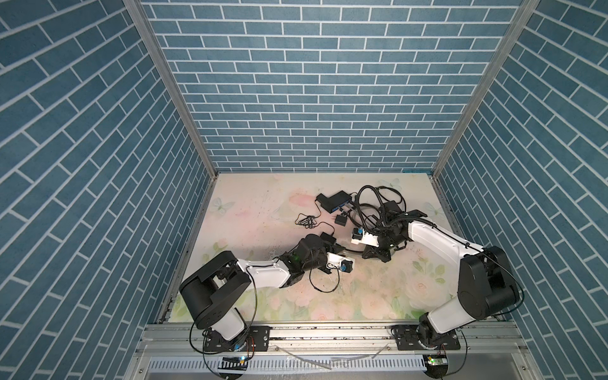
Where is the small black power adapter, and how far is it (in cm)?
(340, 219), 103.7 cm
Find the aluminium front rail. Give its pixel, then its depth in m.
(343, 340), 0.765 m
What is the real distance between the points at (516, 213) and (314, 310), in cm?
75.4
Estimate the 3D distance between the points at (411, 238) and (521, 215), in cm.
42.3
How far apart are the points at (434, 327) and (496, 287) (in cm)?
24.8
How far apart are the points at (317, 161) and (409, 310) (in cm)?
78.0
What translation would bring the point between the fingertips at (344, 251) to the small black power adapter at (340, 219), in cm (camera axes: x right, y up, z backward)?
0.7, 9.4, -19.1
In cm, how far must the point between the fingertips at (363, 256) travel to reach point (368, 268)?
9.0
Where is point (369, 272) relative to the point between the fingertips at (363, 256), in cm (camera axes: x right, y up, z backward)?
3.4, -7.4, -4.8
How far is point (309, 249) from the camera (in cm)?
66.2
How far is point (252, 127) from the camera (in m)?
1.07
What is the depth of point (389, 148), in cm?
116.0
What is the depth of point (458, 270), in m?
0.48
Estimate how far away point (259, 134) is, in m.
1.10
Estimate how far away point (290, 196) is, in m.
1.14
